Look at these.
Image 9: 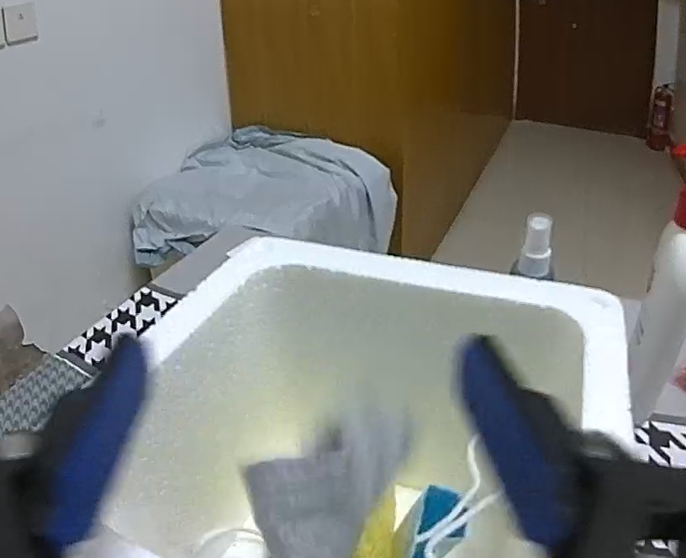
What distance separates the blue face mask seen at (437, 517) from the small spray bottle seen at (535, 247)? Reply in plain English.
It comes to 0.21 metres.
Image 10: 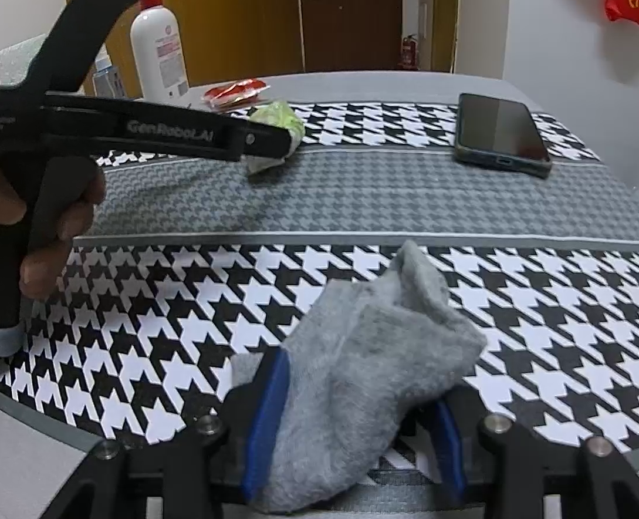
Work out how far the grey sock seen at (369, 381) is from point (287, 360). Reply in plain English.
I'd say 0.04 metres.
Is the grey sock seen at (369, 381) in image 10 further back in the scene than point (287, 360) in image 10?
no
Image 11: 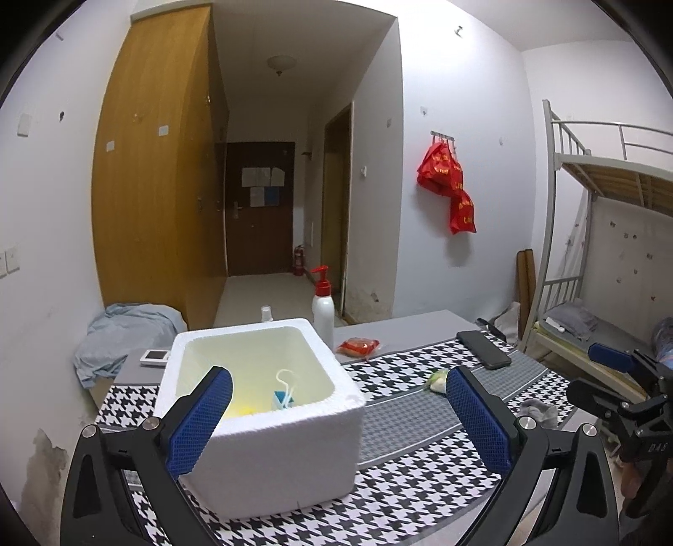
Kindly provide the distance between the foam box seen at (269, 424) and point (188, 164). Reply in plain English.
About 1.71 metres.
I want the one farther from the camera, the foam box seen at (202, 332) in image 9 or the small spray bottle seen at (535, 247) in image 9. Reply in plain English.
The small spray bottle is further away.
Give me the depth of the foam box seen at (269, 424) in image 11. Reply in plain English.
About 0.16 metres.
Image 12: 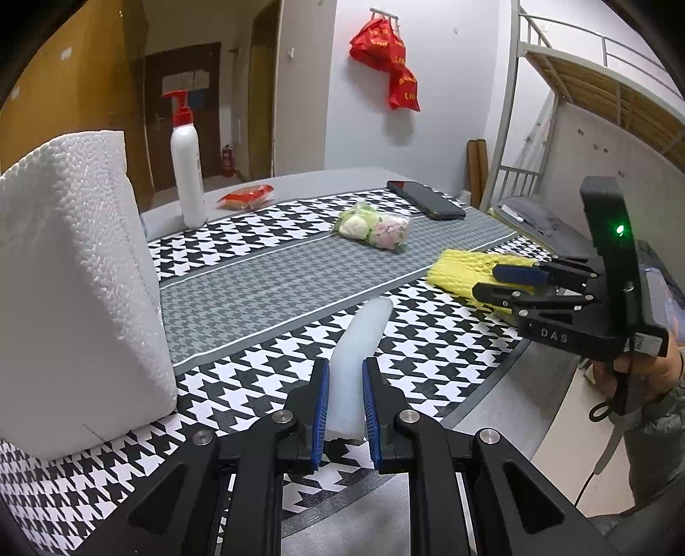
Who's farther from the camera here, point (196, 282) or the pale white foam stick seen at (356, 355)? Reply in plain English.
It would be point (196, 282).
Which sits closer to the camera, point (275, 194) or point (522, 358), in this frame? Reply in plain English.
Looks like point (522, 358).
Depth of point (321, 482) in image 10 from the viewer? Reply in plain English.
It's 0.08 metres away.
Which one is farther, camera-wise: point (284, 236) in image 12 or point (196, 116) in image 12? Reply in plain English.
Point (196, 116) in image 12, I'd say.
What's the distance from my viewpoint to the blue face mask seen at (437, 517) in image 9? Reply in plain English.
Depth: 0.18 metres.
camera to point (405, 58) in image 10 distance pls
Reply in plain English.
3.17 metres.
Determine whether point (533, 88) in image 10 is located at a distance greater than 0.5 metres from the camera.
yes
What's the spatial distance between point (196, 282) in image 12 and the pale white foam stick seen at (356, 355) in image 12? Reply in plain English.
Roughly 0.19 metres in a straight line.
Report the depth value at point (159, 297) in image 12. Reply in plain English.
0.20 metres or so.
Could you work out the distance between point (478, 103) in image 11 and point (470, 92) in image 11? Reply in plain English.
roughly 0.11 metres
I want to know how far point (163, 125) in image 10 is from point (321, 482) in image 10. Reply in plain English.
Roughly 0.13 metres in a straight line.
